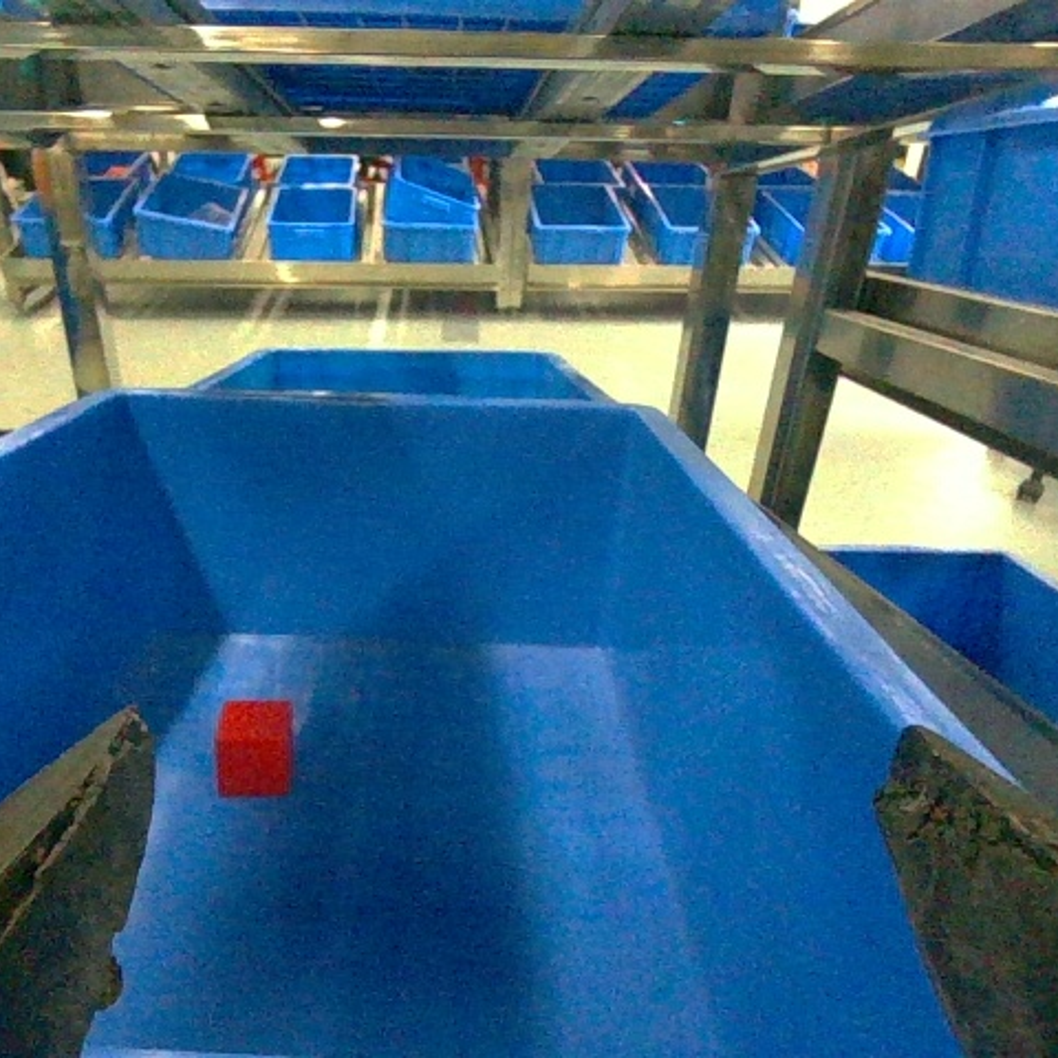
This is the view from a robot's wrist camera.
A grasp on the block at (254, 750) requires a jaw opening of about 3.8 centimetres.
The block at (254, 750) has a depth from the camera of 43.5 centimetres.
